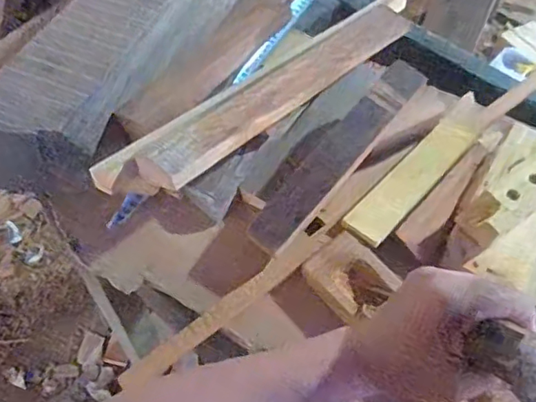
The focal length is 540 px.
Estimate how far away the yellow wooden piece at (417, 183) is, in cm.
56.4
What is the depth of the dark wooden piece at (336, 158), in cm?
52.7
